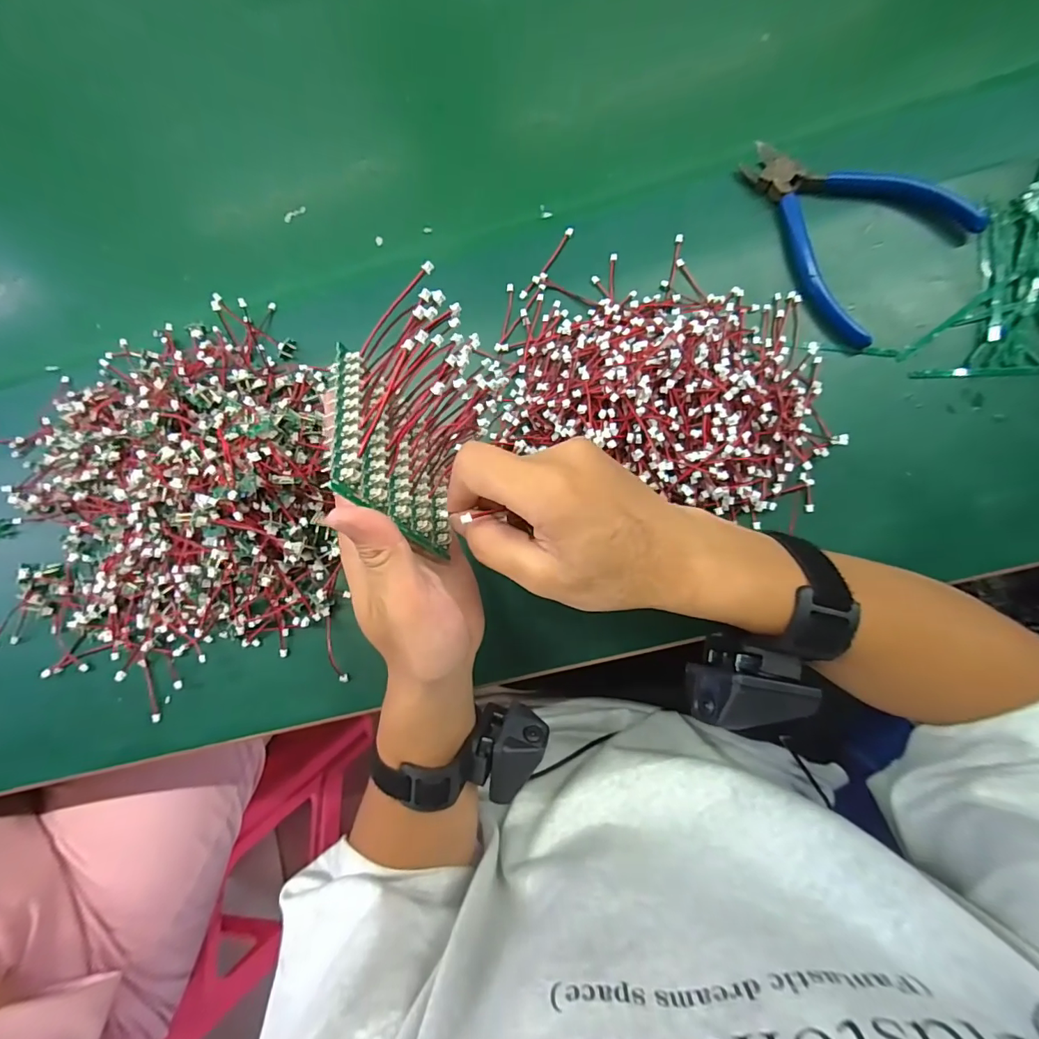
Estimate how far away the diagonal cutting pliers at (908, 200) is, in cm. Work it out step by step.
Opposite edges: (738, 170), (988, 222)
Real span across the view ≈ 16.2 cm
Span in the image = √((988 - 738)² + (222 - 170)²) = 255 px
Focal length ≈ 480 px
Depth = focal length × real span / span in the image = 480 × 16.2 / 255 = 30.5 cm
